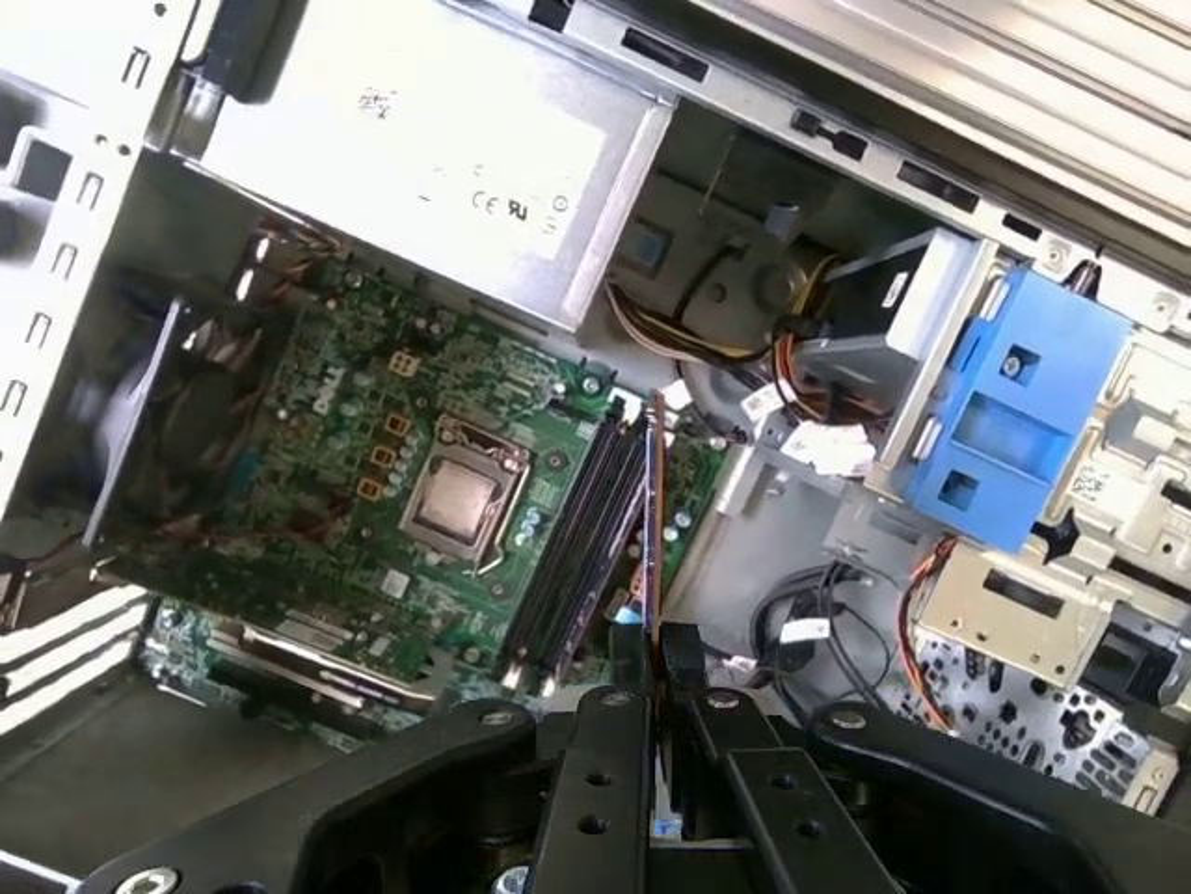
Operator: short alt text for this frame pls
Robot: Wrist-camera view of a gripper working inside an open desktop PC case.
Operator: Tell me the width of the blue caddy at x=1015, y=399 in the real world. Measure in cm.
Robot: approx. 4.6 centimetres
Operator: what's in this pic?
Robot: A black gripper is holding a thin stick-like board over the inside of an open desktop computer, with a green motherboard, a metal power supply, loose cables and a blue plastic bracket in view.
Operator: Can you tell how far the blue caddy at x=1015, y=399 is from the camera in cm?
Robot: approx. 22.8 centimetres
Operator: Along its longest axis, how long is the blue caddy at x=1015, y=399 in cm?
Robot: approx. 8.1 centimetres
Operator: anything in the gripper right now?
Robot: Yes, it's holding a thin circuit board, seen edge-on, that looks like a RAM stick.
